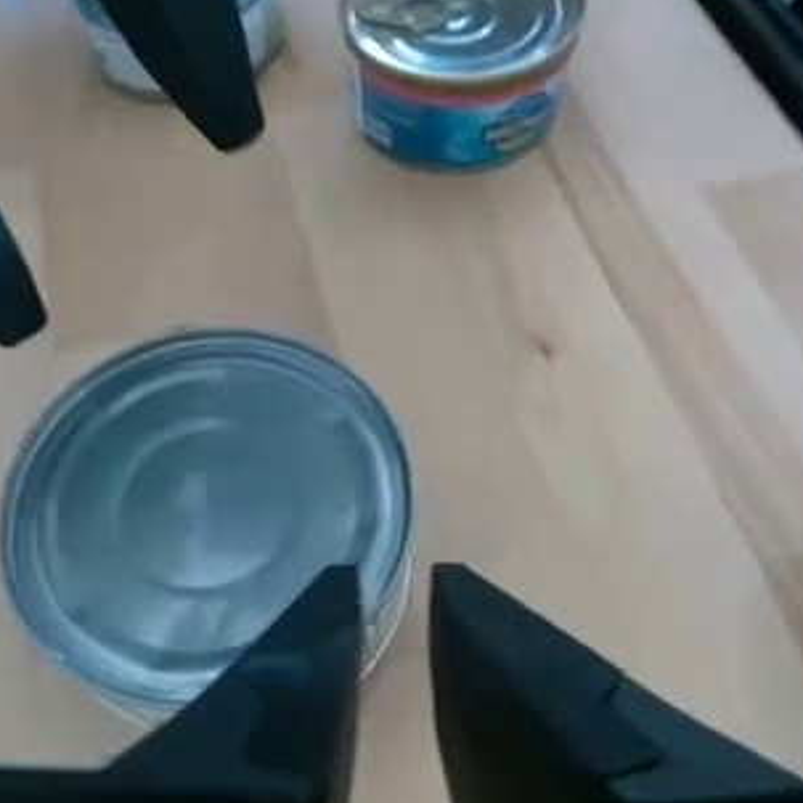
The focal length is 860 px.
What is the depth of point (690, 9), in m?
0.343
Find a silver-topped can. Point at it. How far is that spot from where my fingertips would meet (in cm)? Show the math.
Where the fingertips would meet: at (378, 604), depth ≈ 11.0 cm
Silver-topped can: at (459, 33), depth ≈ 28.4 cm
Forward = object depth - fingertip depth = 28.4 - 11.0 = 17.4 cm
Right of the fingertips ≈ 4.3 cm
Down from the fingertips ≈ -15.9 cm
Distance = √(forward² + right² + down²) = √(17.4² + 4.3² + (-15.9)²) = 24.0 cm
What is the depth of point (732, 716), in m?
0.208
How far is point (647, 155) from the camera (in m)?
0.303
